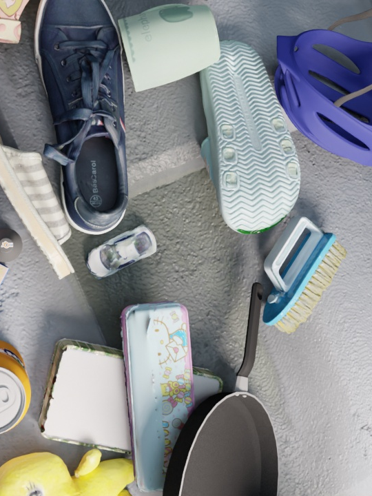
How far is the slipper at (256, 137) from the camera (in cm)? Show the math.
Edge pixels: (221, 42), (279, 222)
Real size across the line of sight ≈ 22.9 cm
Size in pixels = √((279 - 221)² + (222 - 42)²) = 189 px
Focal length ≈ 630 px
Distance from the camera = focal length · real size / size in pixels = 630 · 22.9 / 189 = 76.3 cm
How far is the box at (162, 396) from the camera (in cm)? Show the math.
Edge pixels: (145, 303), (161, 491)
Real size across the line of sight ≈ 21.3 cm
Size in pixels = √((161 - 145)² + (491 - 303)²) = 189 px
Distance from the camera = focal length · real size / size in pixels = 630 · 21.3 / 189 = 71.0 cm
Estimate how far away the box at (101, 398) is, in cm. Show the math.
Edge pixels: (53, 354), (222, 390)
Real size across the line of sight ≈ 20.5 cm
Size in pixels = √((222 - 53)² + (390 - 354)²) = 173 px
Distance from the camera = focal length · real size / size in pixels = 630 · 20.5 / 173 = 74.7 cm
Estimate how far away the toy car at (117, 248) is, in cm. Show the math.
Edge pixels: (87, 268), (154, 235)
Real size across the line of sight ≈ 8.9 cm
Size in pixels = √((154 - 87)² + (268 - 235)²) = 75 px
Distance from the camera = focal length · real size / size in pixels = 630 · 8.9 / 75 = 74.8 cm
